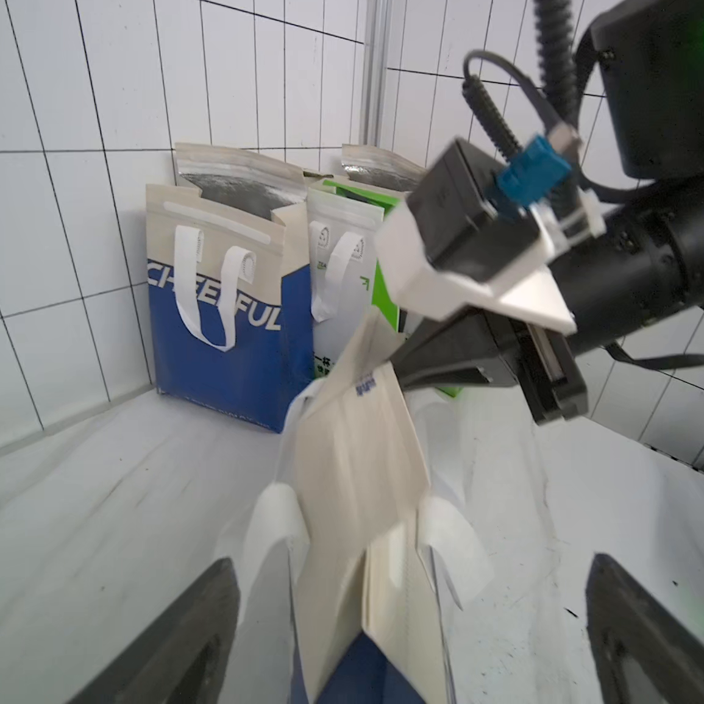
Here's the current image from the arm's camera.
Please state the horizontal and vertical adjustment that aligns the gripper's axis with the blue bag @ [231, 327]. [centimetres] left 19.2 cm and down 11.5 cm
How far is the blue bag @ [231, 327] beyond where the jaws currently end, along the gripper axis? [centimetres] approx. 37.1 cm
